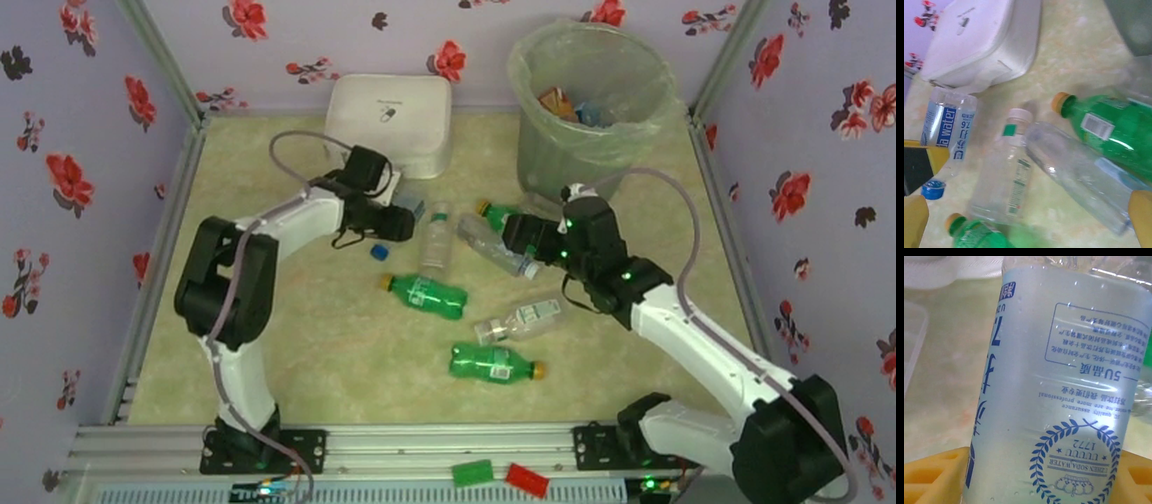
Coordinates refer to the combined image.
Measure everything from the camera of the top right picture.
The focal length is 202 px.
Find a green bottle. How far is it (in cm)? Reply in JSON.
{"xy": [1126, 140], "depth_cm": 18.4}
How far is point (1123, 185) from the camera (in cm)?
17.7
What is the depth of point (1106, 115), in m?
0.198
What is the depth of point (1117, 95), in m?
0.225
